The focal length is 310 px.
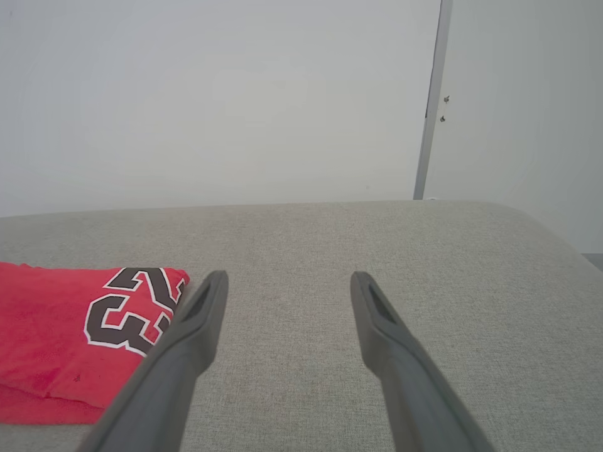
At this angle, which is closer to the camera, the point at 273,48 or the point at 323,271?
the point at 323,271

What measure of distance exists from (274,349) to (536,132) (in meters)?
0.717

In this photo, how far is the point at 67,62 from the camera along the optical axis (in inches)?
22.18

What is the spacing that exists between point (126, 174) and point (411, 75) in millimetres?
629

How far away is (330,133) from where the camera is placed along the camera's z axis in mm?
620

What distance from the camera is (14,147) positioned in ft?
2.176

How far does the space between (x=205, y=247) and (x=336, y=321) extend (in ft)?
0.630

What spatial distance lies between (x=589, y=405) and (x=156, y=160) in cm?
73.8

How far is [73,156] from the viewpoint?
0.668 metres

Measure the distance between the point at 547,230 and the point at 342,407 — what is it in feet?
1.214

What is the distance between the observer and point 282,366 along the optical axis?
243 millimetres

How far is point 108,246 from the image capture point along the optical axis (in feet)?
1.295

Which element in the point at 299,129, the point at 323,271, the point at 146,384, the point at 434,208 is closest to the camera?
the point at 146,384

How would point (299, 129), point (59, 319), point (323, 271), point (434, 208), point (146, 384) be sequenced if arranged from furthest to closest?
point (299, 129) > point (434, 208) > point (323, 271) > point (59, 319) > point (146, 384)

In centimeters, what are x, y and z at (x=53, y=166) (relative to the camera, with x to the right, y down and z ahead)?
(-58.1, -14.0, 68.2)

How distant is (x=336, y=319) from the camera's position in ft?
0.913

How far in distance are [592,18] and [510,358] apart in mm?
663

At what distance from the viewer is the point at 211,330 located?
0.085 meters

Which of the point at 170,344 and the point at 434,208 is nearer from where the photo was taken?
the point at 170,344

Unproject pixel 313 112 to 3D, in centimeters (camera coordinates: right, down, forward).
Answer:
(2.1, -21.8, 60.0)

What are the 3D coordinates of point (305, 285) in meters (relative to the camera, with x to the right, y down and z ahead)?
(0.003, 0.061, 0.314)

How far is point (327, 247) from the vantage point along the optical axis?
14.58 inches

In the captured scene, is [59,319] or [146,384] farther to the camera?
[59,319]
